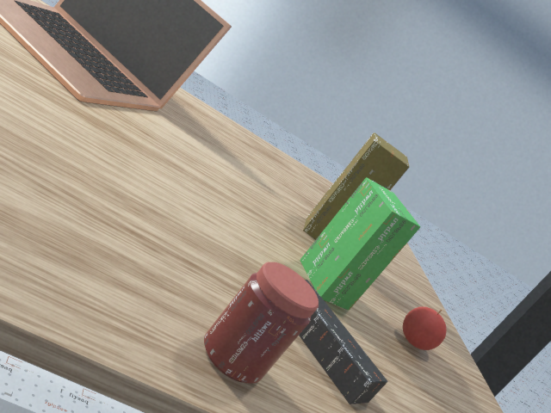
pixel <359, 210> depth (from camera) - 1027 mm.
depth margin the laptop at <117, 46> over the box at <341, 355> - 444 mm.
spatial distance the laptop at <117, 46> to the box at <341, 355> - 750 mm.
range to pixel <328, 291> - 1019 mm.
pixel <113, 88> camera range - 1167 mm.
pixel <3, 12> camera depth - 1138 mm.
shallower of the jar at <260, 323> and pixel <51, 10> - The jar at <260, 323>.
